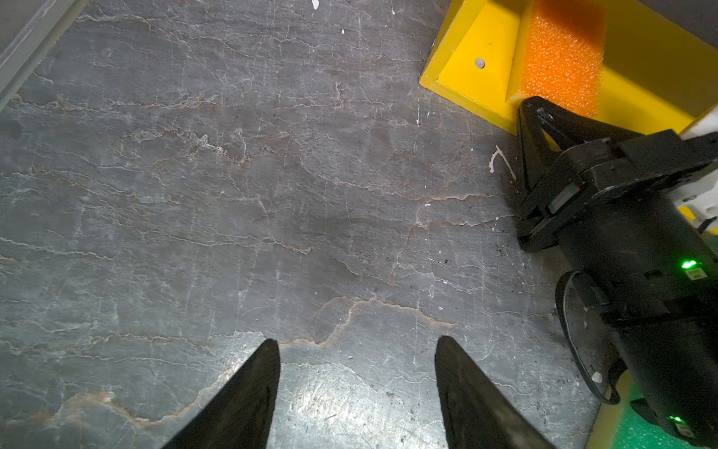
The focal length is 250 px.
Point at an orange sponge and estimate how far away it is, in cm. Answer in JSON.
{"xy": [562, 31], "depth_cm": 21.7}
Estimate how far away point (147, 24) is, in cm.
19.9
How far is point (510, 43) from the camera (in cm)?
23.2
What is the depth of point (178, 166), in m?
0.184
